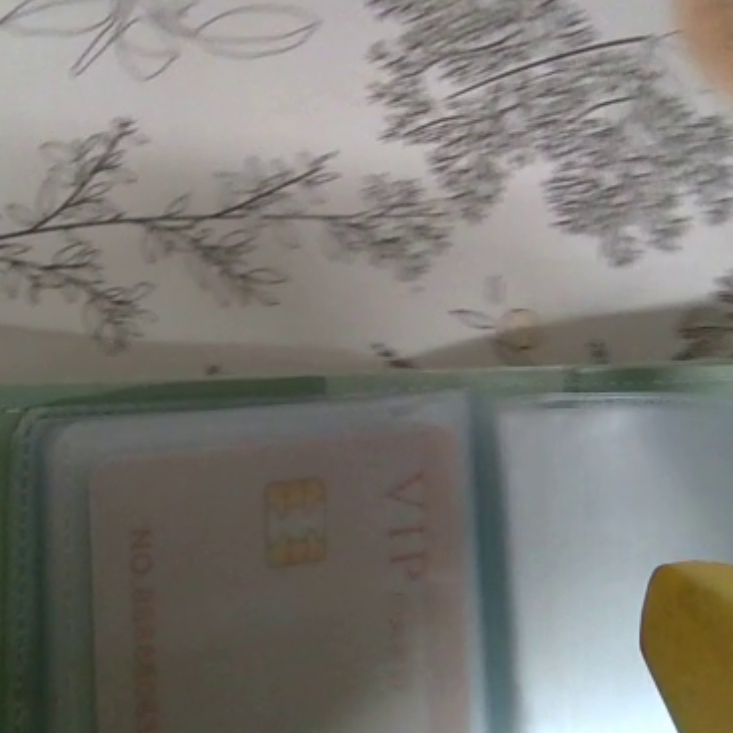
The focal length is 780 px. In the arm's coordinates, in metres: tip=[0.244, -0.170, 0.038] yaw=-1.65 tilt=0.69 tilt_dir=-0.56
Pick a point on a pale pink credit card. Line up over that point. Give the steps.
Pale pink credit card: pixel (285, 582)
Where the gripper would land: (282, 574)
Gap right in the image ≈ 0.001 m
Gap up in the image ≈ -0.001 m
Image right, in the arm's axes = (cos(yaw), sin(yaw)) = (cos(-1.65), sin(-1.65)) = (-0.079, -0.997)
Image up, in the arm's axes = (-sin(yaw), cos(yaw)) = (0.997, -0.079)
Move = gap right * image right + gap up * image up = 0.001 * (-0.079, -0.997) + (-0.001) * (0.997, -0.079) = (-0.001, -0.001) m
New position = tip + move = (0.244, -0.170) + (-0.001, -0.001) = (0.243, -0.171) m
Distance to move = sqrt((-0.001)^2 + (-0.001)^2) = 0.001 m
Already lined up (within 0.02 m)? 0.001 < 0.02, so yes
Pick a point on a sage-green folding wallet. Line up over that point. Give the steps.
Sage-green folding wallet: pixel (564, 469)
Where the gripper would land: (282, 574)
Gap right in the image ≈ 0.051 m
Gap up in the image ≈ 0.012 m
Image right, in the arm's axes = (cos(yaw), sin(yaw)) = (cos(-1.65), sin(-1.65)) = (-0.079, -0.997)
Image up, in the arm's axes = (-sin(yaw), cos(yaw)) = (0.997, -0.079)
Move = gap right * image right + gap up * image up = 0.051 * (-0.079, -0.997) + 0.012 * (0.997, -0.079) = (0.008, -0.052) m
New position = tip + move = (0.244, -0.170) + (0.008, -0.052) = (0.252, -0.222) m
Distance to move = sqrt(0.008^2 + (-0.052)^2) = 0.053 m
Already lined up (within 0.02 m)? 0.053 >= 0.02, so no
